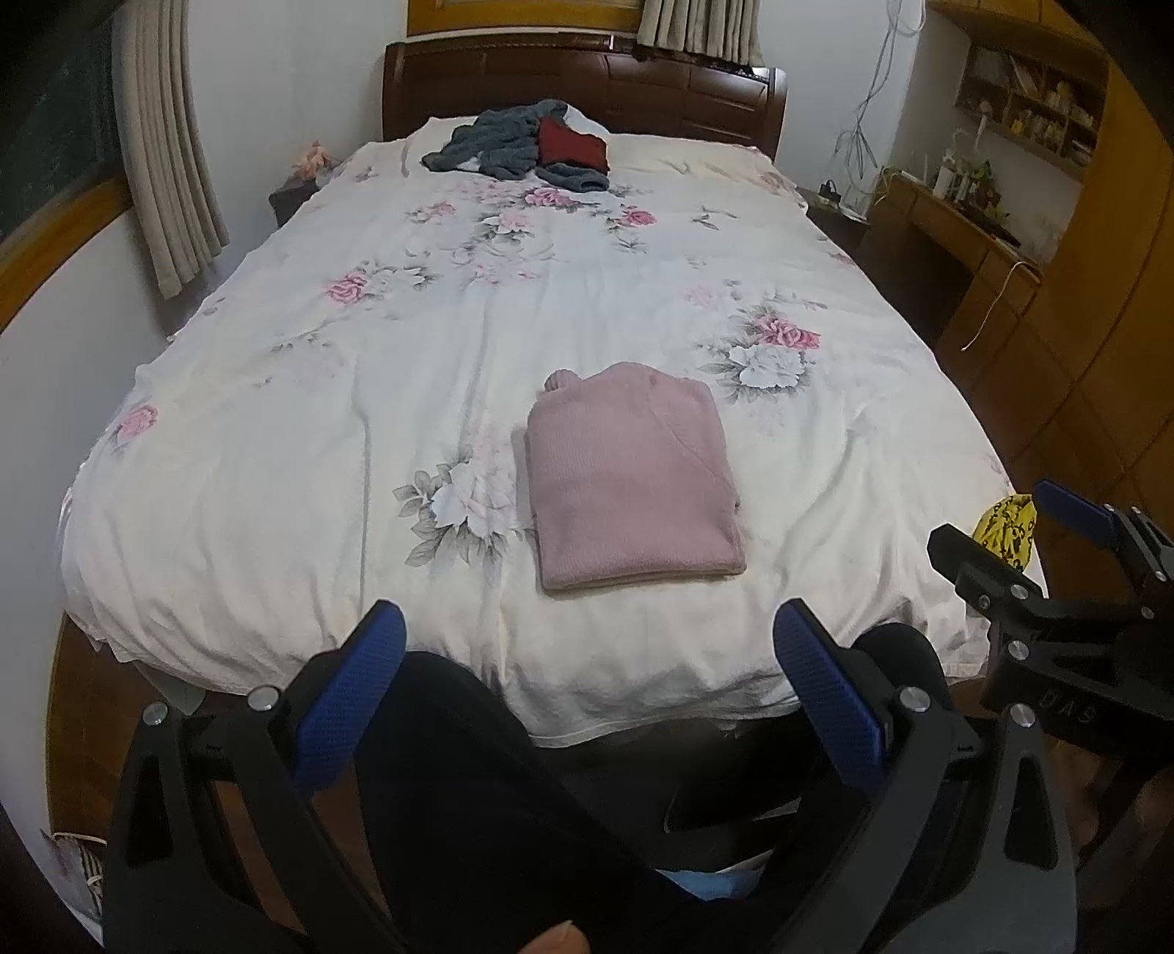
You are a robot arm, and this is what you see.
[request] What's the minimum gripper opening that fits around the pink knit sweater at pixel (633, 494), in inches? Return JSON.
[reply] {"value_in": 9.7}
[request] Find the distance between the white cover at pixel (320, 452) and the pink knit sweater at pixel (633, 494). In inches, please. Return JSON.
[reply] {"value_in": 15.6}
